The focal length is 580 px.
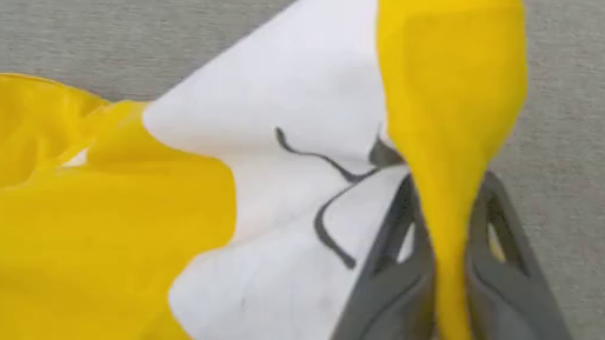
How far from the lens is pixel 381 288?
77mm

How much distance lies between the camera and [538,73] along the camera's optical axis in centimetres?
24.8

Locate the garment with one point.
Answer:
[57, 280]

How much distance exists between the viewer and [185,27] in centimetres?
27.2

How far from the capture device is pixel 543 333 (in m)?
0.066

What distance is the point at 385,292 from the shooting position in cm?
7.6

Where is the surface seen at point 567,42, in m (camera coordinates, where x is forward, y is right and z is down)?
(0.257, 0.126, -0.061)

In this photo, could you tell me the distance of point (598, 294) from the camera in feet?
0.693

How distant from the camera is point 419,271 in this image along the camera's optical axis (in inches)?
3.17

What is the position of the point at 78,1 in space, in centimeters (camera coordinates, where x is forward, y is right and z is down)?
(28.3, -9.7, -7.6)

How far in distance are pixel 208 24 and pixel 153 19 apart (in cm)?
2.4

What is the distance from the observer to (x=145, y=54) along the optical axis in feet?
0.875
